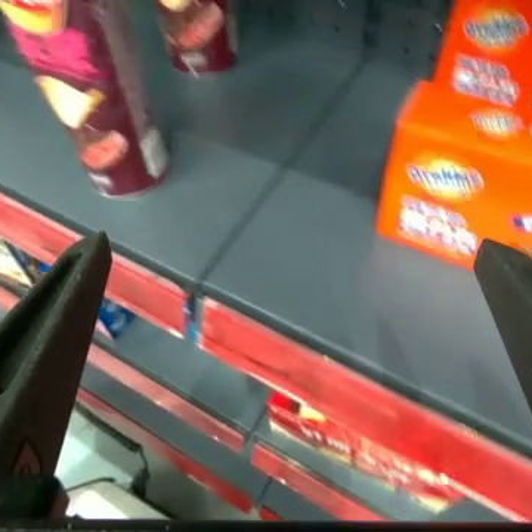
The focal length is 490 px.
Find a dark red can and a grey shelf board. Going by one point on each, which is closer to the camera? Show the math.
Dark red can: pixel (73, 34), depth ~ 27.5 cm
Grey shelf board: pixel (164, 356), depth ~ 74.2 cm
Compare the depths: 27.5 < 74.2
Closer: dark red can
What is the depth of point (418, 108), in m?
0.269
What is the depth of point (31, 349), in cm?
8.4
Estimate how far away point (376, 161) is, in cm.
38.5
